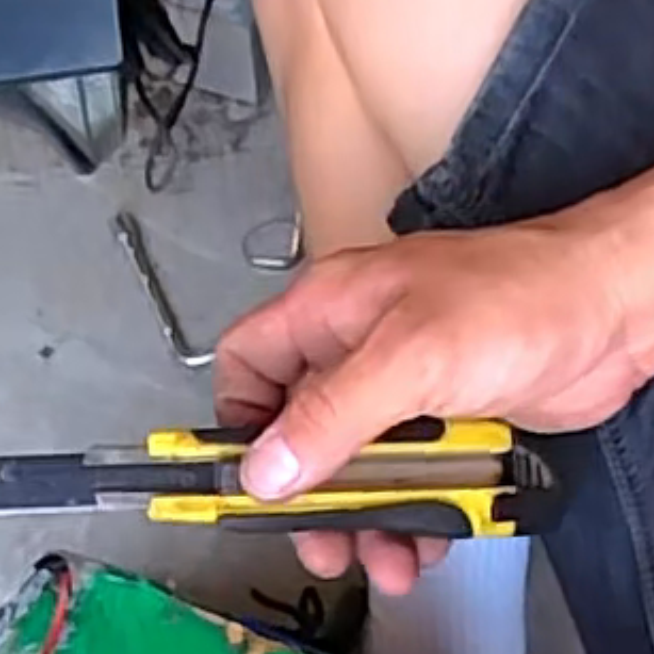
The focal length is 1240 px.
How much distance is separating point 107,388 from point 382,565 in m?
0.430

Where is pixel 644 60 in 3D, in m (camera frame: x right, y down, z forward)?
(0.109, -0.091, 0.444)

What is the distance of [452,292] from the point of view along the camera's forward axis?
1.167 feet

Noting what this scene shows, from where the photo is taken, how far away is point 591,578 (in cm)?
48.8

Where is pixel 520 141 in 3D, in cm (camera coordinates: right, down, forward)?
(6.9, -6.5, 45.6)

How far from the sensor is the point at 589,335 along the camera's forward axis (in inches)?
14.28

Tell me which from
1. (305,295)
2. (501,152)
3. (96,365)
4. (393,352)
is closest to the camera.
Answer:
(393,352)

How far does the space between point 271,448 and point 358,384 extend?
37 millimetres

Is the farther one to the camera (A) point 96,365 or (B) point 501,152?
(A) point 96,365

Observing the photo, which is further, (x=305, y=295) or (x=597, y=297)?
(x=305, y=295)

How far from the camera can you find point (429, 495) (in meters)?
0.404

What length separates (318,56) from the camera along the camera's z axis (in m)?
0.520

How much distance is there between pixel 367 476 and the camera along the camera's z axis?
16.09 inches

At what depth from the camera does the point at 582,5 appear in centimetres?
44.5

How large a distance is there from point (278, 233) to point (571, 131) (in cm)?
43.0

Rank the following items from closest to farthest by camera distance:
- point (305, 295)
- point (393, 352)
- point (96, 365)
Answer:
point (393, 352)
point (305, 295)
point (96, 365)

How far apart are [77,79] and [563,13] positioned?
199 millimetres

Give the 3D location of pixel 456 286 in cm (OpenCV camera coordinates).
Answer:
(3.7, -1.1, 35.7)

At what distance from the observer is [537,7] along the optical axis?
44.3cm

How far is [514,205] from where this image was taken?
0.465m

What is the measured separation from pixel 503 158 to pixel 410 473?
12.3 cm

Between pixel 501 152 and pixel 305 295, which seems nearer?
pixel 305 295

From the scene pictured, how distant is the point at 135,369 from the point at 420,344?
18.99 inches
